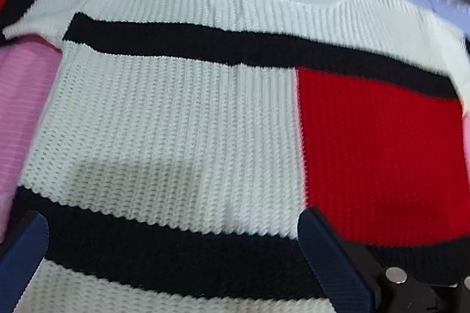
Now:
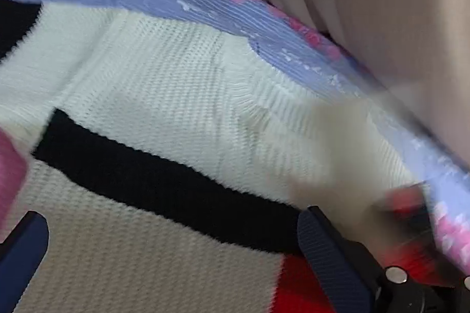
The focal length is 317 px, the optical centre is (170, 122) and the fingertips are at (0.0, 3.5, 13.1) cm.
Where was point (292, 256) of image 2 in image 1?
[303, 69]
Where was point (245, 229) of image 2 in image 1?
[250, 54]
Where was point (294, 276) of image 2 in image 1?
[309, 82]
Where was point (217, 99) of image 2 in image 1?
out of view
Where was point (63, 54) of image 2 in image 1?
out of view
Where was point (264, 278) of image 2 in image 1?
[279, 87]
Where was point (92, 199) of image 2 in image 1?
[115, 57]
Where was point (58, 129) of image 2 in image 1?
[81, 24]
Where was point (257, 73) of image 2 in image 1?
out of view
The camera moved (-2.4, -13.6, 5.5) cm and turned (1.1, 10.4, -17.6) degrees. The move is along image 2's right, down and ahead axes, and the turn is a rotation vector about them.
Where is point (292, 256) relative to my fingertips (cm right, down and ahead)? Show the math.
In image 1: (303, 69)
Lens distortion: too large to triangulate
Estimated depth ≈ 25.7 cm
Right of the camera ≈ 11.2 cm
Down from the camera ≈ 12.3 cm
Offset = (right, down, depth) - fingertips = (11.2, 12.3, 25.7) - (0.0, 3.5, 13.1) = (11.2, 8.8, 12.6) cm
Between the fingers? no
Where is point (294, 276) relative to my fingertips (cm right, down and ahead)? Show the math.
In image 1: (309, 82)
Lens distortion: too large to triangulate
Estimated depth ≈ 24.8 cm
Right of the camera ≈ 11.3 cm
Down from the camera ≈ 14.0 cm
Offset = (right, down, depth) - fingertips = (11.3, 14.0, 24.8) - (0.0, 3.5, 13.1) = (11.3, 10.5, 11.7) cm
Between the fingers? no
